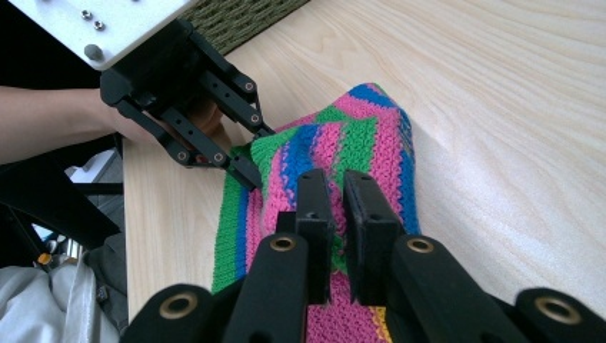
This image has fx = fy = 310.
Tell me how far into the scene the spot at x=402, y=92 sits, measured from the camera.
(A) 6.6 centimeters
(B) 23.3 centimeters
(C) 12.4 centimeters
B
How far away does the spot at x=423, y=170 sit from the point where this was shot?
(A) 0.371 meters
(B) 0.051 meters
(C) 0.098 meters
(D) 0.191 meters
D
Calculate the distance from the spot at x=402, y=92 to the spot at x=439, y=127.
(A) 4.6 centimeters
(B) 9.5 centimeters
A
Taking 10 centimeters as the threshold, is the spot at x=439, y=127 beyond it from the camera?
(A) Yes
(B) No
A
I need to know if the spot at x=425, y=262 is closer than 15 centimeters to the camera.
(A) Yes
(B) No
A
